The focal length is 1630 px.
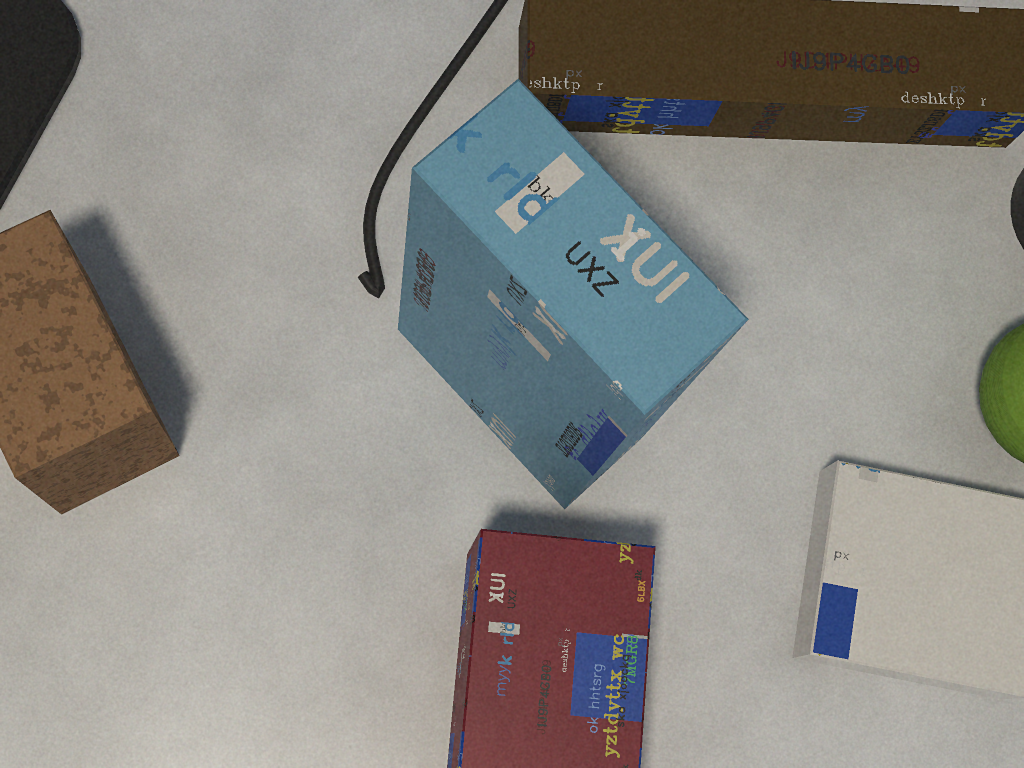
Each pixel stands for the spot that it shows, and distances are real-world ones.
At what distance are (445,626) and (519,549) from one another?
0.079 meters

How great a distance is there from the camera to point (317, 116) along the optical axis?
63.8cm

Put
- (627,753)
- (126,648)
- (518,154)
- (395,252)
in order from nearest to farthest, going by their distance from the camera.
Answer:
1. (518,154)
2. (627,753)
3. (126,648)
4. (395,252)

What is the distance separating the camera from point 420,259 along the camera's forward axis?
515mm

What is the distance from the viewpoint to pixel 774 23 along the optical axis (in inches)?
24.51

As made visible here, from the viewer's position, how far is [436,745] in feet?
1.935

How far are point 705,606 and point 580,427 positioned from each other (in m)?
0.136

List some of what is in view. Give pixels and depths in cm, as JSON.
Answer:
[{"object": "box", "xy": [551, 294], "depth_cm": 44.4}]

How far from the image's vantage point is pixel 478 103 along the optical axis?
64.5 centimetres

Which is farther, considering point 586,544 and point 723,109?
point 723,109

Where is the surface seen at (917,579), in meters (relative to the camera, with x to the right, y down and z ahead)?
(0.148, 0.071, 0.593)

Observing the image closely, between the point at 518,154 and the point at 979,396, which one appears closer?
the point at 518,154

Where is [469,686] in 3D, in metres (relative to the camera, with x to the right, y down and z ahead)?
(-0.014, 0.097, 0.523)

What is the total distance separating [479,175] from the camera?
1.474 ft

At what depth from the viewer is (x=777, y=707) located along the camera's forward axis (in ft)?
1.981

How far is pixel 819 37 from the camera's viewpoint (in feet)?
2.044

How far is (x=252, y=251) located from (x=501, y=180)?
0.654ft

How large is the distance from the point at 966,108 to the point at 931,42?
2.9cm
